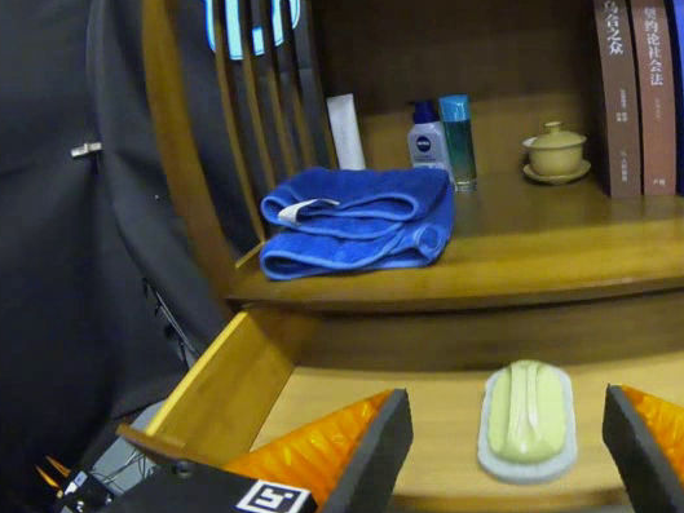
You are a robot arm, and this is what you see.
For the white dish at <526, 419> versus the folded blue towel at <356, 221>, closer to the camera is the white dish.
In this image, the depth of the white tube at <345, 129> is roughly 562 mm.
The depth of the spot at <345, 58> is 582 mm.
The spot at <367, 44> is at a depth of 556 mm.
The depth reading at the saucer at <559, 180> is 458 mm.
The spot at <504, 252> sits 346 mm from the camera.
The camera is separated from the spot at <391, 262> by 371 mm.
